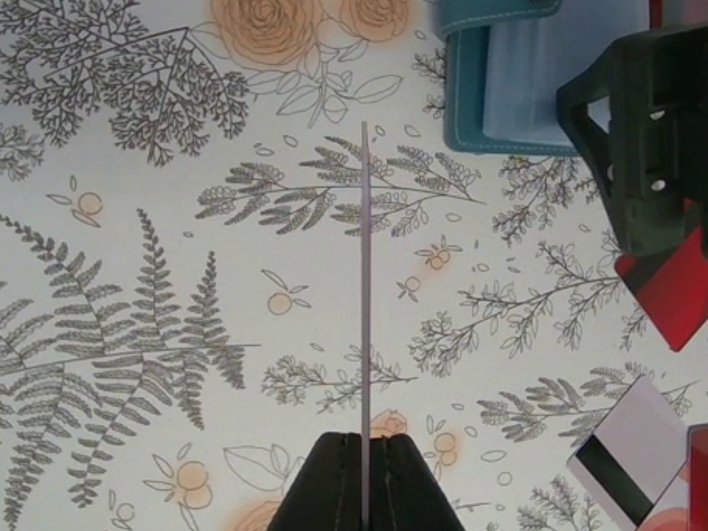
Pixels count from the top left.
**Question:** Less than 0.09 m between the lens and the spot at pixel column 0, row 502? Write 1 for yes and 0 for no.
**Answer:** 0

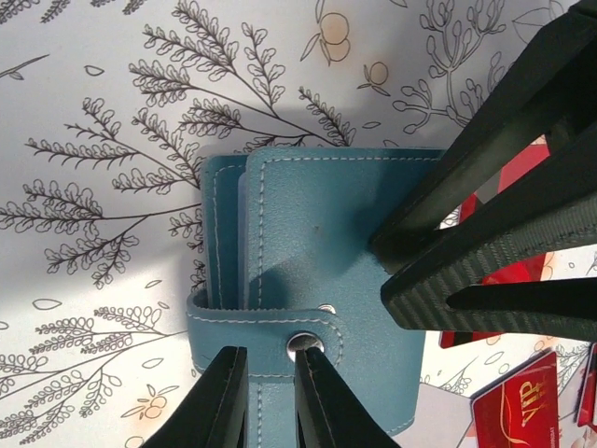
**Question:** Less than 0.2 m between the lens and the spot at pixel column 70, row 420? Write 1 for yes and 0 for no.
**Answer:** 1

